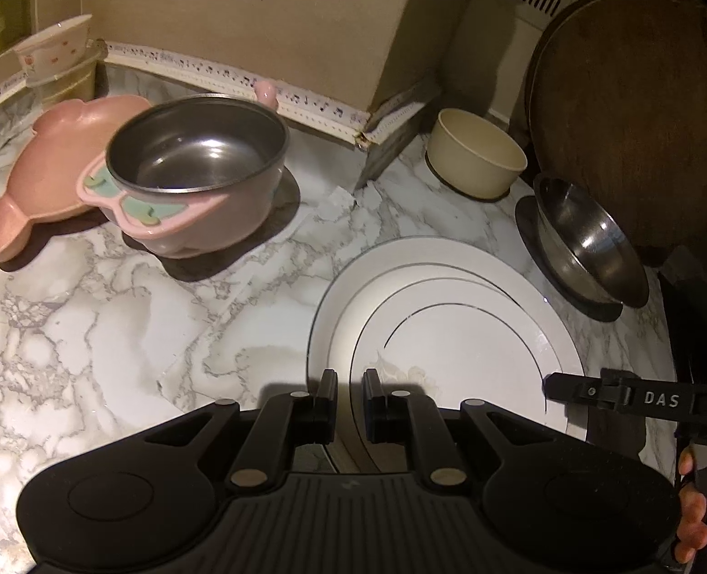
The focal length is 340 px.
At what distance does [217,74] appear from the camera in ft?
0.869

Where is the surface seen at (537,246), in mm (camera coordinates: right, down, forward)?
(200, -45, 329)

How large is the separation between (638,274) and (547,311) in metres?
0.209

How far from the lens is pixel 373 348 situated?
192mm

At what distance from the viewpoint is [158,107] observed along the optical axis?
19.7 centimetres

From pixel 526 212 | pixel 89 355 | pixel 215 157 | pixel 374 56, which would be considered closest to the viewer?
pixel 89 355

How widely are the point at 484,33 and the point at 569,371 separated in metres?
0.403

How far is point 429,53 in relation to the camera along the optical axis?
0.958 ft

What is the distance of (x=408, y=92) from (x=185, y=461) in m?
0.359

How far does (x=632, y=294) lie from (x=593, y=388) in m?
0.223

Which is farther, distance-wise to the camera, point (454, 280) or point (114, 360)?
point (454, 280)

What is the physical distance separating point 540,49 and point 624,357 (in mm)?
357

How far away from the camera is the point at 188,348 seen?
0.186 m

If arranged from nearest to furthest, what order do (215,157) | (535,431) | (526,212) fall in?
(535,431), (215,157), (526,212)

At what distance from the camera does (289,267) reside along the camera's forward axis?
0.237 meters

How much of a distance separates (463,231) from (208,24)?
32.0 cm

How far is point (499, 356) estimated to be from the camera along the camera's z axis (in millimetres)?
210

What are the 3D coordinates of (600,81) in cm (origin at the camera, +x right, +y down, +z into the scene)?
(27.0, -22.8, 24.6)

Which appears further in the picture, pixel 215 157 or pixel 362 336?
pixel 215 157

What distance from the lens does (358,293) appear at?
0.203 m

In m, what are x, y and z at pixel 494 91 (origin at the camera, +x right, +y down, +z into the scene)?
(0.190, -0.265, 0.375)

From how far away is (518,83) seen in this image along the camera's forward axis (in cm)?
35.0
